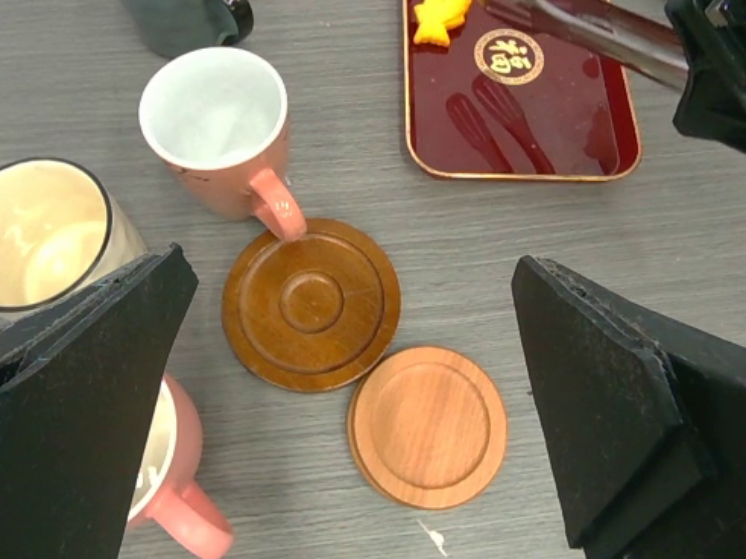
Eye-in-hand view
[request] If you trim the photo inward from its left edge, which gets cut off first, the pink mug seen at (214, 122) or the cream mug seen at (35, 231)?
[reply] the cream mug
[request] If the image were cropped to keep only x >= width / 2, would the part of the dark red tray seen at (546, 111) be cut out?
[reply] no
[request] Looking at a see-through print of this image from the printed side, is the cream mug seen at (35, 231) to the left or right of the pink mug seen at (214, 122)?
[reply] left
